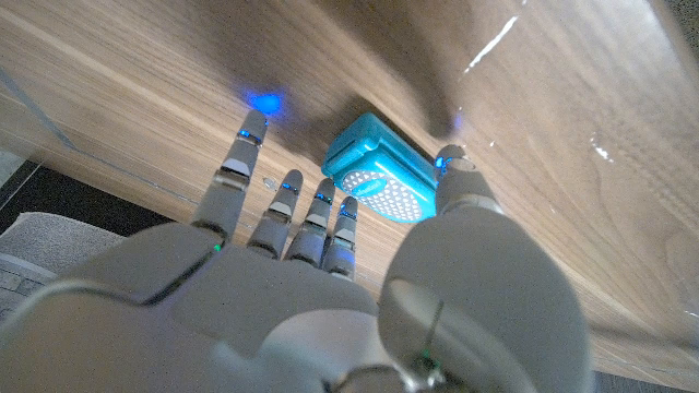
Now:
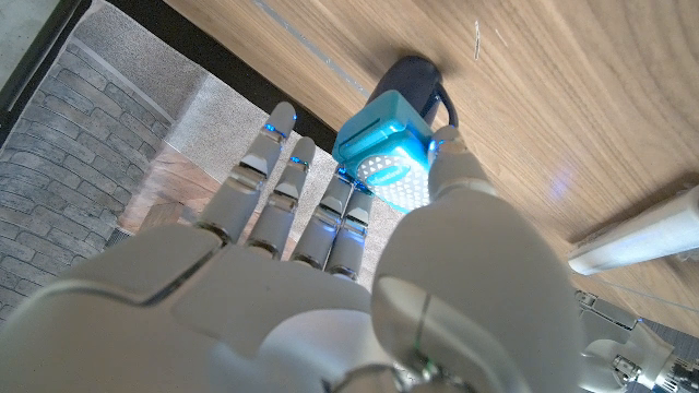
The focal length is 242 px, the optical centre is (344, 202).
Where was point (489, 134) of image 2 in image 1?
[384, 265]
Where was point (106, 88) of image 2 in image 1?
[19, 287]
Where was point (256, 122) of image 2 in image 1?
hidden
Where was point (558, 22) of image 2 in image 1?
[380, 223]
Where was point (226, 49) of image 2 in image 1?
[159, 215]
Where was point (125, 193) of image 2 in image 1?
out of view
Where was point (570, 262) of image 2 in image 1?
hidden
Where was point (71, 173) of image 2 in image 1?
out of view
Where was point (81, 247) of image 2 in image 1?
out of view
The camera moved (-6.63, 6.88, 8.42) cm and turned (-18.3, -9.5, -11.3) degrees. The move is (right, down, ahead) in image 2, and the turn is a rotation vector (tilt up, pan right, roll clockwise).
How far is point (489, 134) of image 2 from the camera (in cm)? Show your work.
Same point in image 1: (384, 265)
Lens distortion: small
With the camera's turn undone = (384, 265) rotated by (18.3, 9.5, 11.3) degrees = (419, 198)
Disparity in x = 419 - 489 = -70 px
Pixels from centre = 419 - 344 = 75 px
Depth = (focal length · move right - pixels from centre · move ahead) / disparity = (242 · (-6.63) - 75 · 8.42) / (-70) = (-1604.46 - 631.5) / (-70) = -2235.96 / (-70) = 31.9 cm
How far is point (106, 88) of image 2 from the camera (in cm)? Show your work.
Same point in image 1: (19, 287)
Lens distortion: small, but non-square pixels can throw off triangulation
Depth by eye ≈ 45.0 cm
